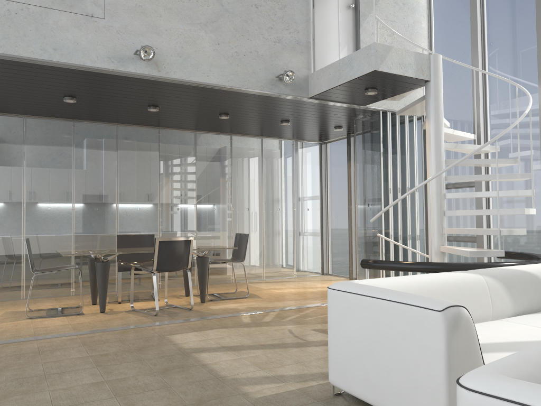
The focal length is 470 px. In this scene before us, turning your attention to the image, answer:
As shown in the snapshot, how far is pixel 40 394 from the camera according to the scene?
3.03 meters

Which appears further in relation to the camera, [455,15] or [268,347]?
[455,15]

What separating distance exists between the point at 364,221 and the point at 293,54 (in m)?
2.68

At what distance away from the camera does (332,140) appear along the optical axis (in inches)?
368

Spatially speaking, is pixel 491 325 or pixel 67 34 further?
pixel 67 34

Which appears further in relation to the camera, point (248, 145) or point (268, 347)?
point (248, 145)

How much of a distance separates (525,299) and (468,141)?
3.57 meters

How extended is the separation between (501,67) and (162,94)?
175 inches

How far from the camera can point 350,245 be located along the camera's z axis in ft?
28.6

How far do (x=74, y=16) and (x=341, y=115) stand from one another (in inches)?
154

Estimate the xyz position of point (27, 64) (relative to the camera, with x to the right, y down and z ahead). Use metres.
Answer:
(-2.43, -1.39, 4.68)

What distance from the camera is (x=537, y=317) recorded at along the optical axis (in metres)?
3.37

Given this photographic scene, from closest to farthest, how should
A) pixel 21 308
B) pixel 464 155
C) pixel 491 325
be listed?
pixel 491 325 → pixel 21 308 → pixel 464 155

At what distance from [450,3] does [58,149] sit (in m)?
6.26

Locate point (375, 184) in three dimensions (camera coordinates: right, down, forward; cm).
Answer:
(153, -27, 684)

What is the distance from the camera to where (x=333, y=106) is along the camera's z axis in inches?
258

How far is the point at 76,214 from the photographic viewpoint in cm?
719

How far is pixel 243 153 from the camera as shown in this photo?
28.4ft

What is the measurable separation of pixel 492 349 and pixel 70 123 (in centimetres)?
664

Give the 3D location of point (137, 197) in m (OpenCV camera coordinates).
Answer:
(-2.18, -0.09, 7.68)

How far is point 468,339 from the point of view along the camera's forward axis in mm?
2206

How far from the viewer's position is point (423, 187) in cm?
711

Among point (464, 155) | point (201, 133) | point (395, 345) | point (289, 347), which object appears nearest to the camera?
point (395, 345)
